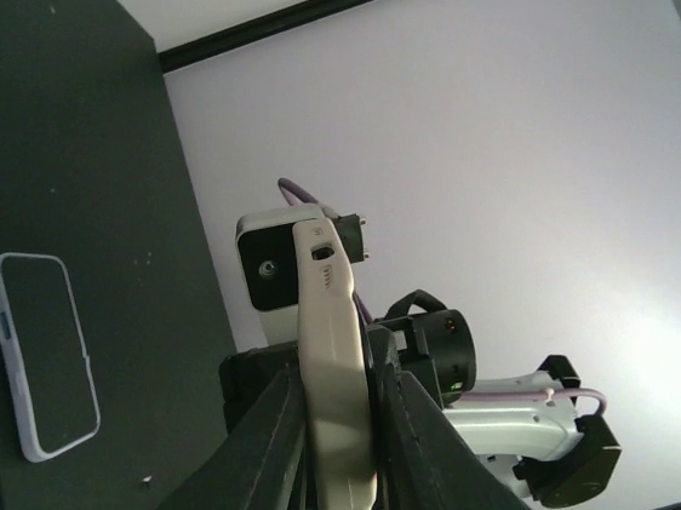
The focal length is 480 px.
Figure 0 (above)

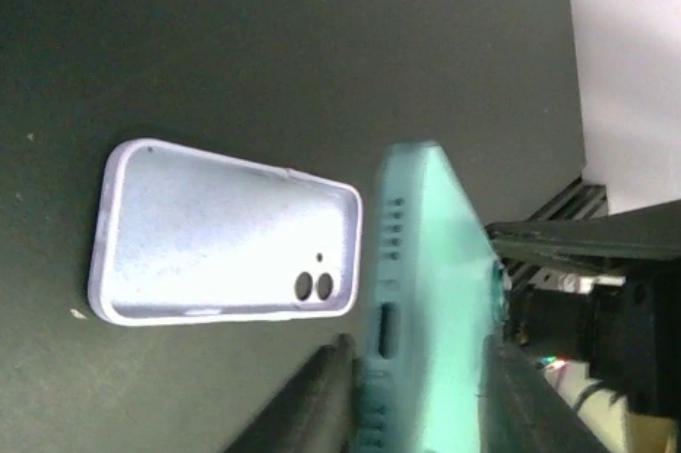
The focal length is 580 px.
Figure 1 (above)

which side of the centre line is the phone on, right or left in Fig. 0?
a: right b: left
b

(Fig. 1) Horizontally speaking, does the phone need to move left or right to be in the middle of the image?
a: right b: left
a

